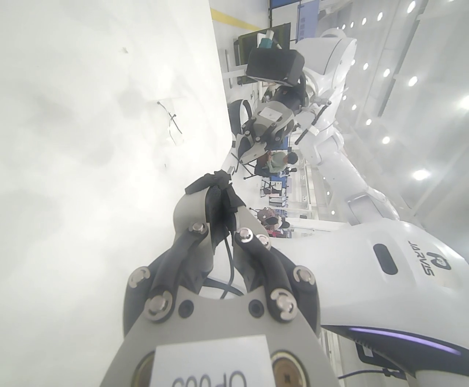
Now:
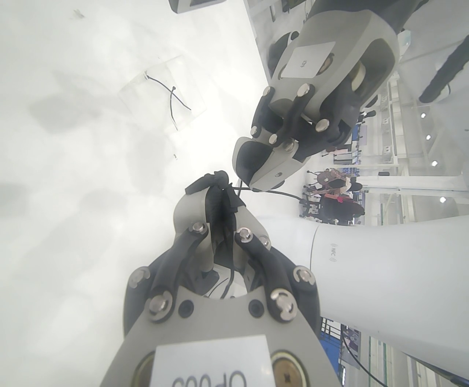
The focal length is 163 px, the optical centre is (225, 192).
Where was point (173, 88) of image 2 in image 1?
[174, 115]
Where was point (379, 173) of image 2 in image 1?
[300, 216]
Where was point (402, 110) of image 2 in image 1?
[312, 172]
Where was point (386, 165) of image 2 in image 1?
[304, 210]
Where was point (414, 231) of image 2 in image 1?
[324, 239]
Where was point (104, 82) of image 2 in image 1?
[131, 98]
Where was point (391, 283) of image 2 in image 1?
[314, 273]
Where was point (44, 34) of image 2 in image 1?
[102, 56]
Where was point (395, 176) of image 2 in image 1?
[310, 219]
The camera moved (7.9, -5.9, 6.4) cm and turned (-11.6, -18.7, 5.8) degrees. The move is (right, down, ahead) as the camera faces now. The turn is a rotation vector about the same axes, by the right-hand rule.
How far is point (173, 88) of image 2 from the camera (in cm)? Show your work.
Same point in image 1: (174, 115)
Lens distortion: small
Corrected for the turn = (174, 115) rotated by (11.6, 18.7, -5.8) degrees = (217, 79)
Disparity in x = 217 - 173 = 44 px
Pixels from centre = 217 - 225 = -8 px
Depth = (focal length * move right - pixels from centre * move ahead) / disparity = (163 * 7.9 - (-8) * 6.4) / 44 = (1287.7 - (-51.2)) / 44 = 1338.9 / 44 = 30.4 cm
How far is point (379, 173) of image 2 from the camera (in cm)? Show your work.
Same point in image 1: (300, 216)
Lens distortion: small
Corrected for the turn = (300, 216) rotated by (11.6, 18.7, -5.8) degrees = (379, 172)
Disparity in y = 172 - 173 = -1 px, too small to triangulate
Depth ≈ 454.8 cm
